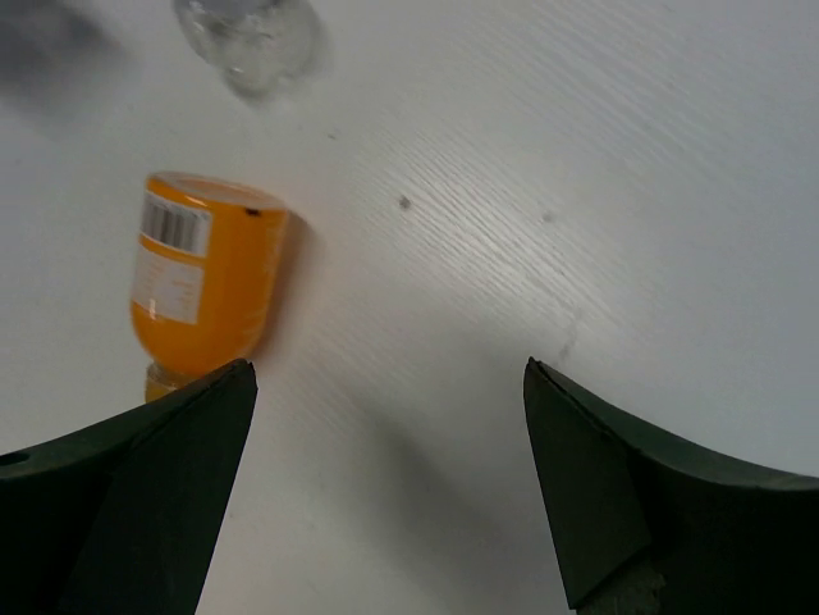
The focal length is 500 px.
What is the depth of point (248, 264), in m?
0.217
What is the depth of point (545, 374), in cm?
13.1
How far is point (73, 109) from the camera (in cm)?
30.4
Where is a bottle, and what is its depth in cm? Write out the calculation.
Pixel: (211, 237)
Opposite edges: (134, 282), (269, 300)
Size in pixels = √((269 - 134)² + (300 - 282)²) = 136 px
True size ≈ 6.1 cm
Depth = focal length · true size / size in pixels = 500 · 6.1 / 136 = 22.4 cm
